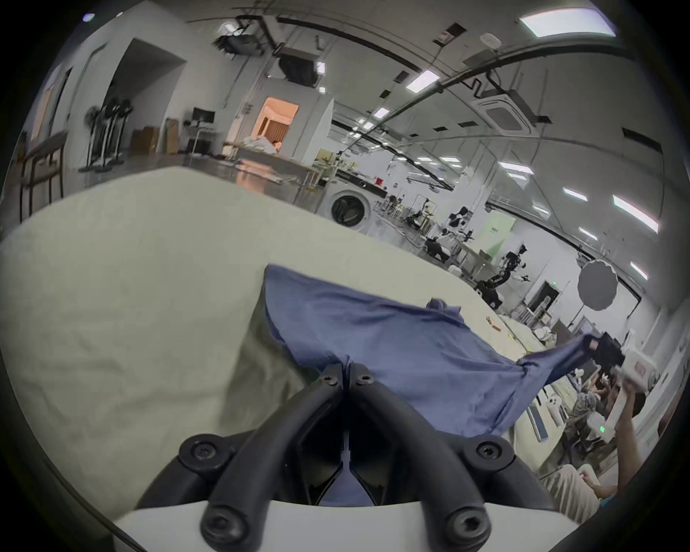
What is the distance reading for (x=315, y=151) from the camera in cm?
671.1

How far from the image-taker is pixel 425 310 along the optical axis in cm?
53.2

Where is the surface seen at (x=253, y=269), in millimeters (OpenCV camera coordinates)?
(-192, -14, 403)

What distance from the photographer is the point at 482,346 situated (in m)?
0.522

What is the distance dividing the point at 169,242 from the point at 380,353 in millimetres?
485

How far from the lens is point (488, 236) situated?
4.824m

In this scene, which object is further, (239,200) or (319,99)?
(319,99)

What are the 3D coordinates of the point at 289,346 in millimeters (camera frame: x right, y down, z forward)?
(-80, 102, 278)

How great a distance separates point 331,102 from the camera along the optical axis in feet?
17.186

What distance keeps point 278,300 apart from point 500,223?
628.5 centimetres

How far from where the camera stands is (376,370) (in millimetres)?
219

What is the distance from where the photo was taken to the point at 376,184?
2.044 metres

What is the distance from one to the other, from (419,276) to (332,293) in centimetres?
57.7

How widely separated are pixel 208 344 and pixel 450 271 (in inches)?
193.50

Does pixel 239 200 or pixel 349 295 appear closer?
pixel 349 295

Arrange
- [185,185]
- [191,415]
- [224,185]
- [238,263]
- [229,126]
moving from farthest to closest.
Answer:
[229,126] > [224,185] > [185,185] > [238,263] > [191,415]

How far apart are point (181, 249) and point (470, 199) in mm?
8147

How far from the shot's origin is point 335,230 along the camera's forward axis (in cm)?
90.4

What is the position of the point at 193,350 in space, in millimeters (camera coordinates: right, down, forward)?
(-191, 94, 203)

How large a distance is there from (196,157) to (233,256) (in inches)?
227.32

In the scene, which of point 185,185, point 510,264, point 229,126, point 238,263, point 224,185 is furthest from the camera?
point 229,126

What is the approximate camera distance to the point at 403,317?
1.626 feet

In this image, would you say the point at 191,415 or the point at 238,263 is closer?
the point at 191,415
